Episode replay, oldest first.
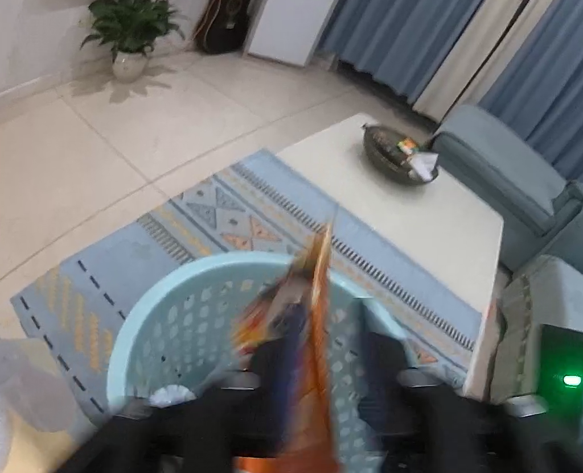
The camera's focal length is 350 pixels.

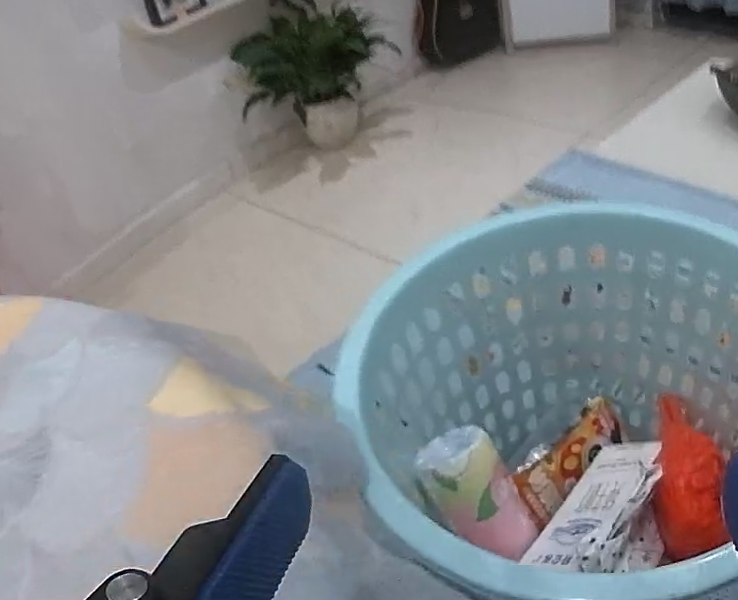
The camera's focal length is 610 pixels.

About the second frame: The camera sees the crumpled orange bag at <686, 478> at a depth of 0.30 m.
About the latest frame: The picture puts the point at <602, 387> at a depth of 0.45 m.
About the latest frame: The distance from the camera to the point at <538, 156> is 1.72 m.
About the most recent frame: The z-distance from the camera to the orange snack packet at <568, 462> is 0.41 m.
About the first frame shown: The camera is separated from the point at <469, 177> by 1.42 m.
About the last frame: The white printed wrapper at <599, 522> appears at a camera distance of 0.32 m.
